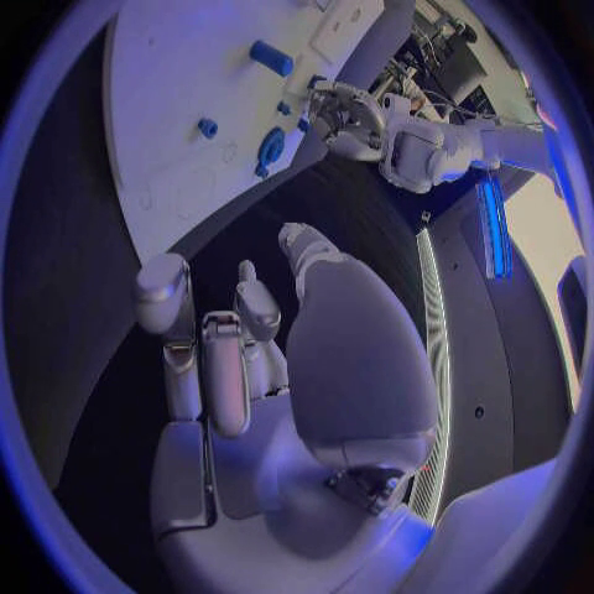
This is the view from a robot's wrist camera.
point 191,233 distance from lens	8.9 inches
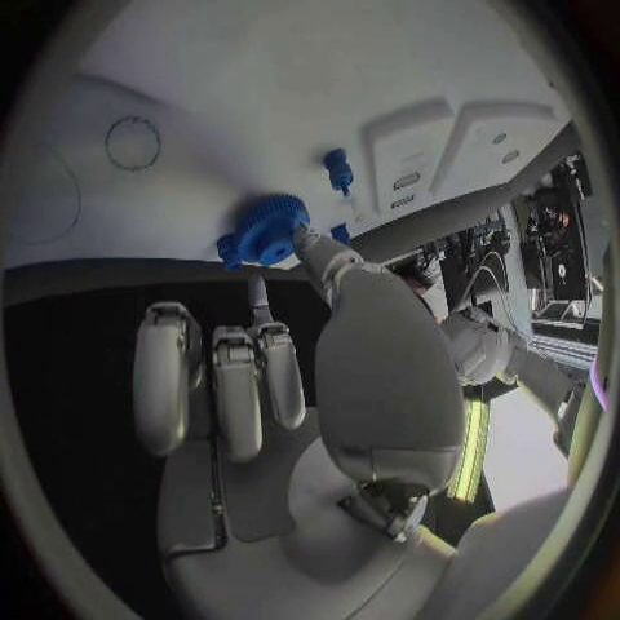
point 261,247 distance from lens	4.9 inches
